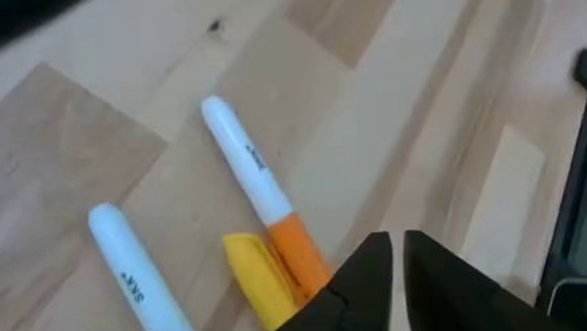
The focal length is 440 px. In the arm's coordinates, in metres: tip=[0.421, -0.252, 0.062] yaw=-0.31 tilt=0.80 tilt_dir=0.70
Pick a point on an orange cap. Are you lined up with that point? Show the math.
Orange cap: pixel (297, 254)
Spot straight below the gripper: (312, 272)
Offset right in the picture ≈ -0.006 m
Offset up in the picture ≈ 0.005 m
Picture right, in the arm's axes = (cos(yaw), sin(yaw)) = (cos(-0.31), sin(-0.31)) = (0.952, -0.305)
Picture up, in the arm's axes = (-sin(yaw), cos(yaw)) = (0.305, 0.952)
Move = offset right × picture right + offset up × picture up = -0.006 × (0.952, -0.305) + 0.005 × (0.305, 0.952) = (-0.004, 0.007) m
New position = tip + move = (0.421, -0.252) + (-0.004, 0.007) = (0.417, -0.245) m
Length of the move = √((-0.004)² + 0.007²) = 0.008 m
Lined up (within 0.02 m)? 0.008 < 0.02, so yes
